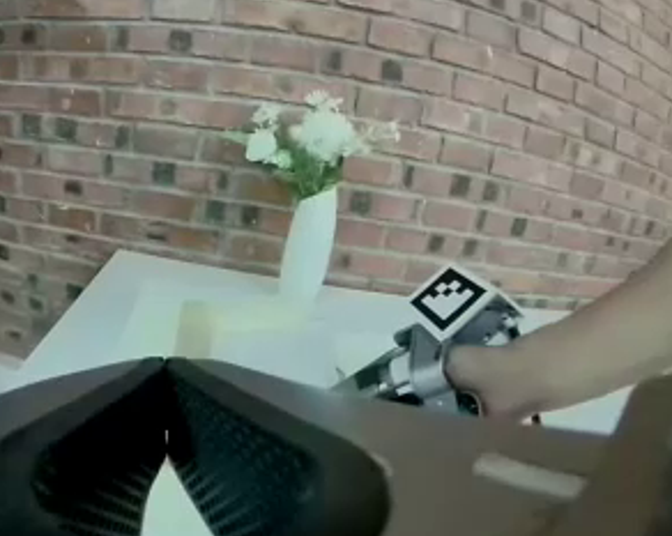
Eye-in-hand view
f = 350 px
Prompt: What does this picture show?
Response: A white vase of white flowers stands on a white table against a brick wall, with a person's hand holding a device that has a black-and-white square marker, and dark gripper jaws in the foreground.

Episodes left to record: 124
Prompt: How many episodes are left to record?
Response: 124 episodes

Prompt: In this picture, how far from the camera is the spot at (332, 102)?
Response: about 47.4cm

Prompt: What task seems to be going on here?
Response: Using hand-held grippers at a table

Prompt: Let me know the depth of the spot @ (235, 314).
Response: about 53.4cm

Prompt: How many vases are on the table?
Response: There is one vase on the table.

